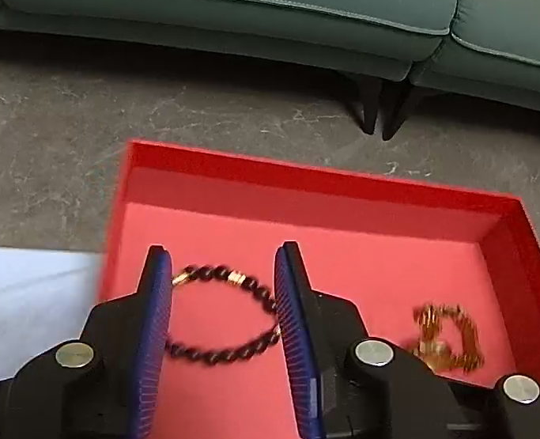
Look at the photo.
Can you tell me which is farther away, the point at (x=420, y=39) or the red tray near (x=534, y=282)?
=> The point at (x=420, y=39).
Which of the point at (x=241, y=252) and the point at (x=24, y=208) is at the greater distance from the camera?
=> The point at (x=24, y=208).
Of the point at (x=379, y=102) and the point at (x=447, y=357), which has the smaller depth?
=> The point at (x=447, y=357).
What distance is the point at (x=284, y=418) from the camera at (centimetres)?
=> 21.8 cm.
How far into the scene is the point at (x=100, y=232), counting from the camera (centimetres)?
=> 68.8 cm.
